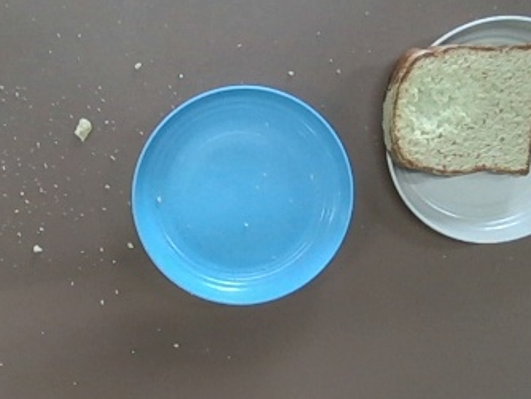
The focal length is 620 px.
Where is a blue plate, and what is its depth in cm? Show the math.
Position in the image: (242, 199)
Edge pixels: (132, 195), (352, 195)
Apparent size = 352 - 132 = 220 px
True size ≈ 19.6 cm
Depth = focal length * true size / apparent size = 620 * 19.6 / 220 = 55.2 cm
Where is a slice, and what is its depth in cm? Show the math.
Position in the image: (460, 104)
Edge pixels: (465, 46), (465, 172)
Apparent size = 172 - 46 = 126 px
True size ≈ 10.6 cm
Depth = focal length * true size / apparent size = 620 * 10.6 / 126 = 52.2 cm
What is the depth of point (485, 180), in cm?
56.1
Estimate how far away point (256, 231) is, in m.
0.574
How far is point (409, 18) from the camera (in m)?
0.539
